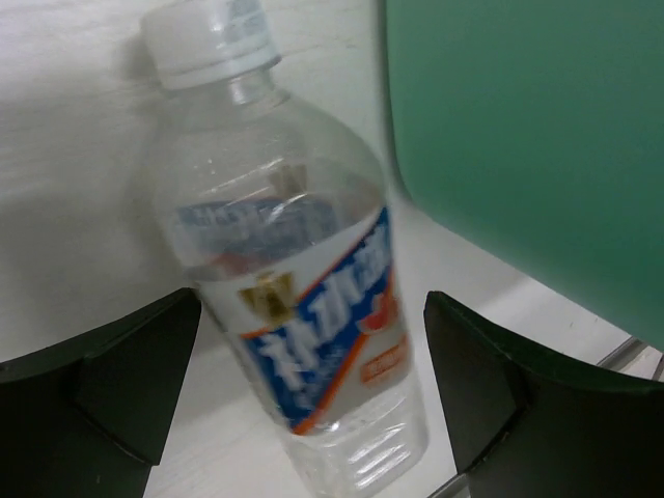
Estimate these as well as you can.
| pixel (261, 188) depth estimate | 106 millimetres |
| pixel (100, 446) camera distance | 88 millimetres |
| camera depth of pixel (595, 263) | 113 millimetres |
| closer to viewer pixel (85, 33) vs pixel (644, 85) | pixel (644, 85) |
